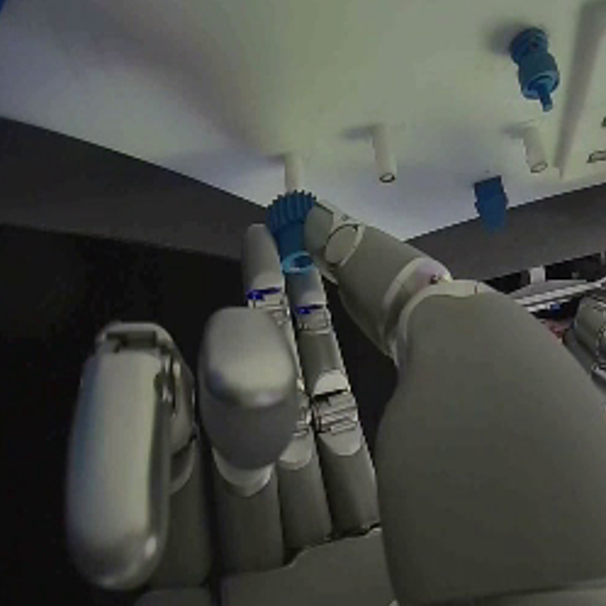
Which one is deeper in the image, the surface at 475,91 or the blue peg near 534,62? The surface at 475,91
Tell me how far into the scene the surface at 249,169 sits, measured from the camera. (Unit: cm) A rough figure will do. 15 cm
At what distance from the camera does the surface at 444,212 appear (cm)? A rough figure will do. 23 cm
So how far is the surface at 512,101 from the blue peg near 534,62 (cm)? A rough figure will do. 4 cm
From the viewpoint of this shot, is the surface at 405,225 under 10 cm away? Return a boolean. False
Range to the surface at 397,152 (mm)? 149 mm
